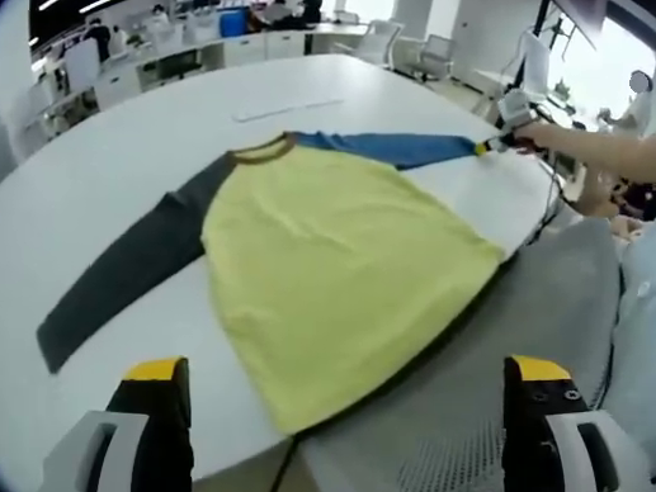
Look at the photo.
Operator: Relative to the camera, is the collar at (x=265, y=152) nearer than the garment at (x=334, y=266)?
Robot: no
Operator: How far does point (x=386, y=48) lie from the point of view of this shot? Measure in inches. Round it. Just the number.
Robot: 79
Operator: Work out how far the collar at (x=265, y=152) is from the garment at (x=334, y=266). Measure in inches. Round it. Just the number.
Robot: 11
Operator: How far away from the viewer does point (x=237, y=168) sit? Measure in inches. Round it. Just the number.
Robot: 17
